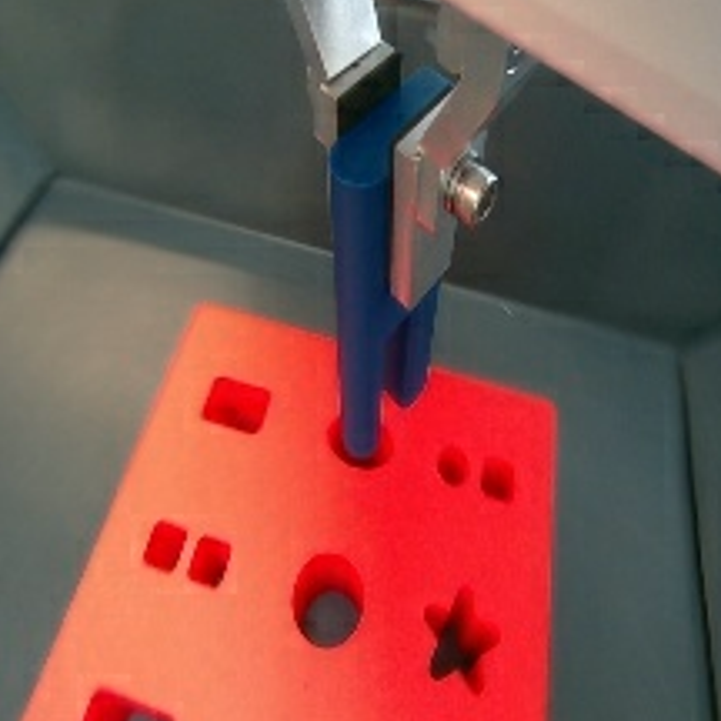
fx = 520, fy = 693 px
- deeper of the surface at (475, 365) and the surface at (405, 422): The surface at (475, 365).
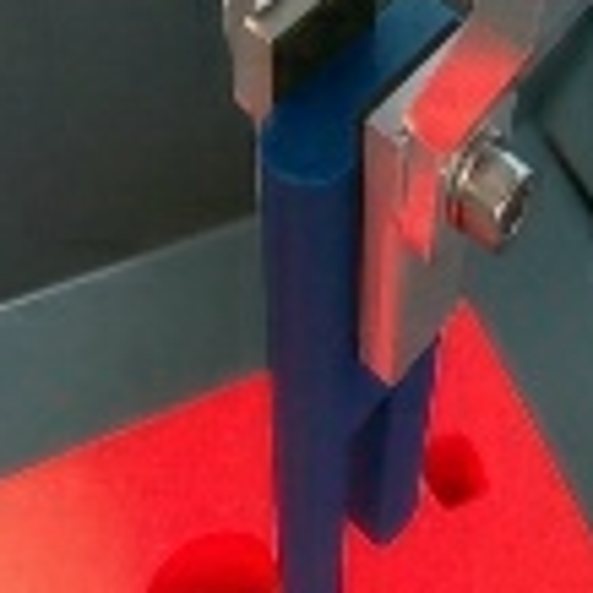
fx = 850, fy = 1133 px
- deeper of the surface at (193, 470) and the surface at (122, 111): The surface at (122, 111).
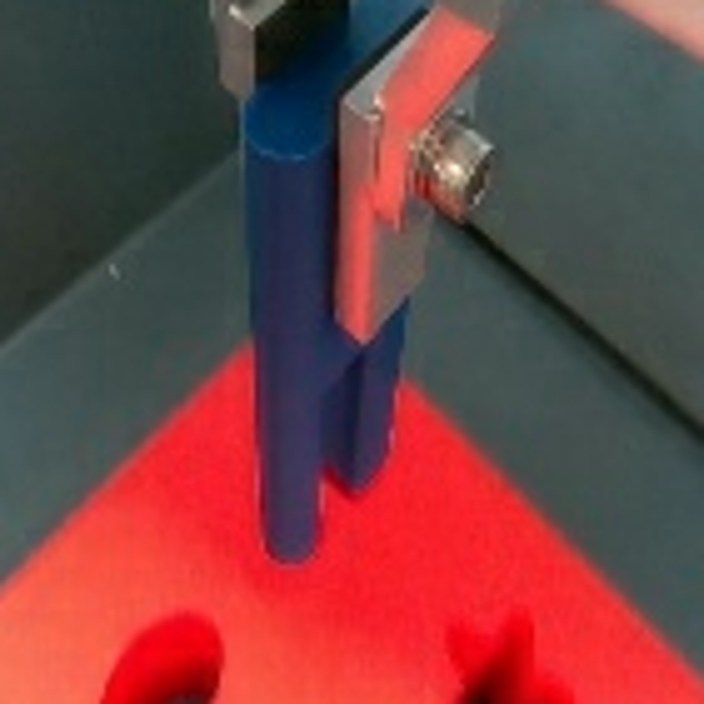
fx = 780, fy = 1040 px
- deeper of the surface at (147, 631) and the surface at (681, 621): The surface at (681, 621).
